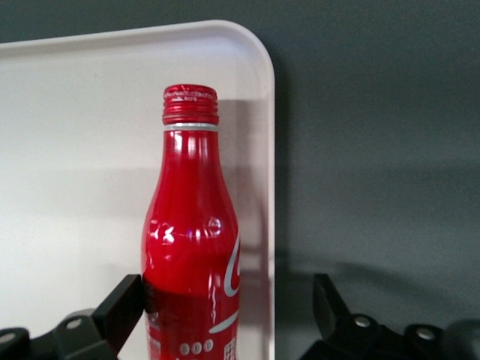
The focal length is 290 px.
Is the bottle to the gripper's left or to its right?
left
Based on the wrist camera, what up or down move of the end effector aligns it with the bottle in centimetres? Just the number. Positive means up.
+2.9
